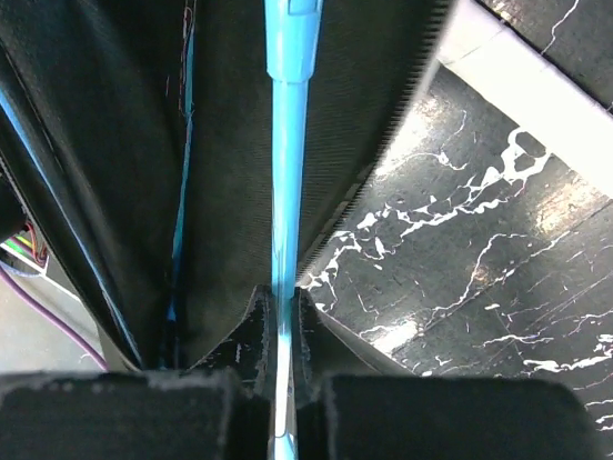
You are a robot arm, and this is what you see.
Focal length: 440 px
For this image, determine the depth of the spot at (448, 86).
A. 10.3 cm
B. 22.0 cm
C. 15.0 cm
B

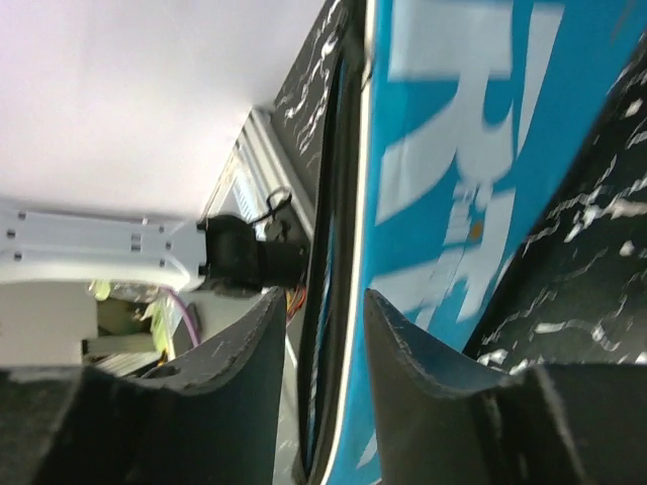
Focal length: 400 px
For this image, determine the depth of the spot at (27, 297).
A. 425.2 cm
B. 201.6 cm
B

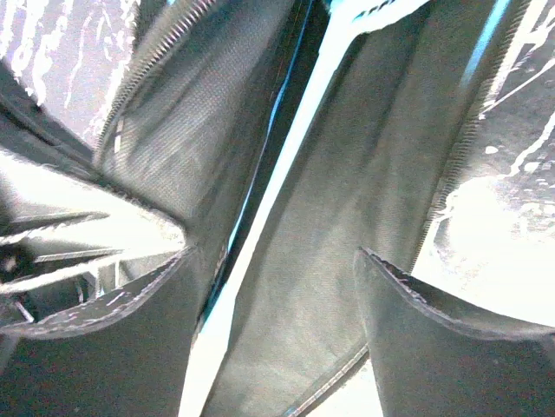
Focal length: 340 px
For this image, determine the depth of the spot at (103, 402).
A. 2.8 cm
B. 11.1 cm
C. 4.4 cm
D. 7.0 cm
D

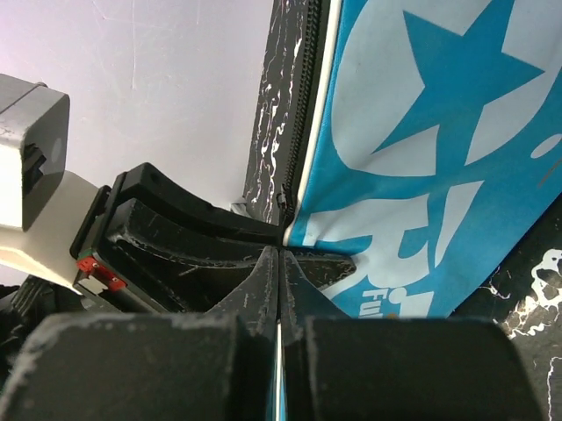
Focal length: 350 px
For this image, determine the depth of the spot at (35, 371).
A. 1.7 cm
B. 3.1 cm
B

